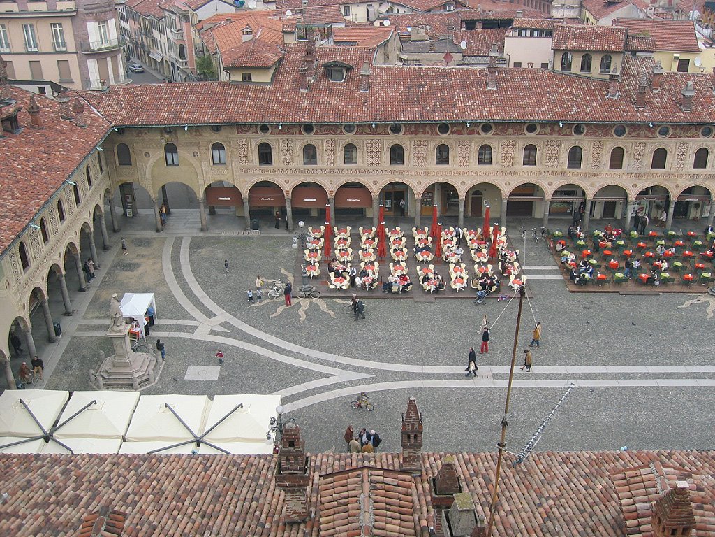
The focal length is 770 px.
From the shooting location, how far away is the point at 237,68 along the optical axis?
1769 inches

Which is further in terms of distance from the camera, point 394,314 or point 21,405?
point 394,314

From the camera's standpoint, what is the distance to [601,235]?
145 feet

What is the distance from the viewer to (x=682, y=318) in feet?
123

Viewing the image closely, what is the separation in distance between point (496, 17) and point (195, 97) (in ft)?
145

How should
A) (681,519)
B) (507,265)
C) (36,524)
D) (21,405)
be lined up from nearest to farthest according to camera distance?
1. (681,519)
2. (36,524)
3. (21,405)
4. (507,265)

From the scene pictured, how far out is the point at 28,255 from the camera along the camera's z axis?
32.9m

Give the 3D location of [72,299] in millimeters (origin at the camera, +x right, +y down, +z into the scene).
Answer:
(-14617, 1596, 39500)

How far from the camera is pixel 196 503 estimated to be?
19.8 metres

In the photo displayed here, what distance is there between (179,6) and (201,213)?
4156 centimetres

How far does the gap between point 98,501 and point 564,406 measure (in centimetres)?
1865

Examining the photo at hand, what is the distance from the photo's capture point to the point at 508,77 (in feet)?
148

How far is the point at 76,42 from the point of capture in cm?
5512

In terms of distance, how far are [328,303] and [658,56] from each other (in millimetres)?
40280

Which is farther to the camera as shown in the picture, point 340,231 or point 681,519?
point 340,231

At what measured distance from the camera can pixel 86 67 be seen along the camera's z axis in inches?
2201

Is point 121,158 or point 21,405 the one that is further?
point 121,158

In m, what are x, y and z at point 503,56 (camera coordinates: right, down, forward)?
(12.51, -18.15, 66.06)

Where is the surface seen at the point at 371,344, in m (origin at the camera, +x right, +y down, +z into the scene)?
(0.63, 3.49, 35.41)

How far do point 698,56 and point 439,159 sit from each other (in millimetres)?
30198

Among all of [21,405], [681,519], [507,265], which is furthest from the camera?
[507,265]

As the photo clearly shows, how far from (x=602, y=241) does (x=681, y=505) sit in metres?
30.1

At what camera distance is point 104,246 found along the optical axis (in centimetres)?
4497
